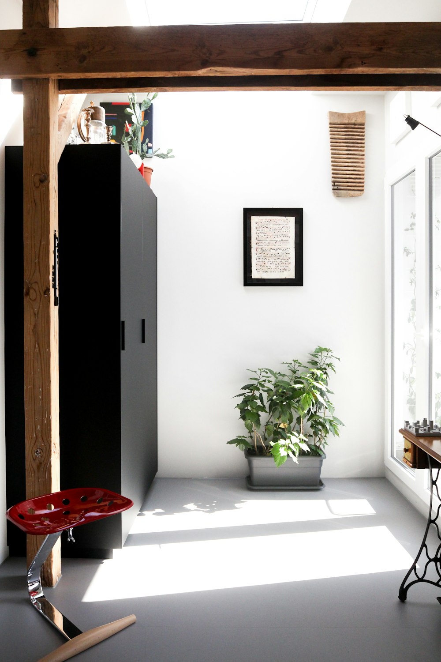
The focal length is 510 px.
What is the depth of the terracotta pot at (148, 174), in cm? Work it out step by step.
Endpoints: (149, 167), (149, 186)
Real size: about 13.8 cm
Size in pixels = 186 - 167 = 19 px
Distance = focal length * real size / size in pixels = 510 * 13.8 / 19 = 370.4 cm
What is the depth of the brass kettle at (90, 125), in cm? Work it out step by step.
Endpoints: (92, 101), (92, 143)
Real size: about 23.1 cm
Size in pixels = 143 - 101 = 42 px
Distance = focal length * real size / size in pixels = 510 * 23.1 / 42 = 280.5 cm
